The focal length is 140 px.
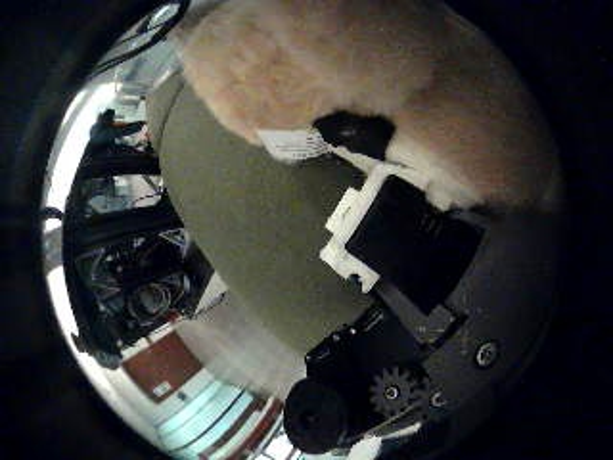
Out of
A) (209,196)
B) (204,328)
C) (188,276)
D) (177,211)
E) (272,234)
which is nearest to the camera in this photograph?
(272,234)

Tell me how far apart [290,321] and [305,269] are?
0.07 meters

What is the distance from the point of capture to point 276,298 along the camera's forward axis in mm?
130

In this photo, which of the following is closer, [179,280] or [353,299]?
[353,299]

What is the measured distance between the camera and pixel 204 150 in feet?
0.41

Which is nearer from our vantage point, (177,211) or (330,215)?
(330,215)

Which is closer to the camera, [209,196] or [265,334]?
[209,196]

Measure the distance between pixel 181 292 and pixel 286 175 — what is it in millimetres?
669

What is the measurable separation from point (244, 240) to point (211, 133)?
121 millimetres

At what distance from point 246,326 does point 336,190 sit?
3.877ft

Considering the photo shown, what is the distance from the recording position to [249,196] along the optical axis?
0.11 meters

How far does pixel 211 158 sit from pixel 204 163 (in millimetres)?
16

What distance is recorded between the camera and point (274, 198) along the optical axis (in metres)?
0.11

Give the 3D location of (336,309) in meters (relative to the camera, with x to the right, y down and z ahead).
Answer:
(0.027, 0.071, 0.109)

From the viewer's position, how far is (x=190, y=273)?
1.279 feet

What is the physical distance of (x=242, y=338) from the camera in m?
0.92

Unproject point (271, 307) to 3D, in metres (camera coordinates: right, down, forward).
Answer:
(-0.035, 0.087, 0.137)

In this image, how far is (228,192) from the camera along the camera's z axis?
0.403 ft

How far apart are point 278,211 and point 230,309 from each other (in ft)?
3.76

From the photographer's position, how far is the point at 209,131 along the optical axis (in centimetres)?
11.8

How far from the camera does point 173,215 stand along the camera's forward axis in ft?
0.82

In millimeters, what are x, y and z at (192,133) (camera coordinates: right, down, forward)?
(-143, -119, 130)

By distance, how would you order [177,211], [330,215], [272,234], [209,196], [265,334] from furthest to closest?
[265,334], [177,211], [209,196], [272,234], [330,215]
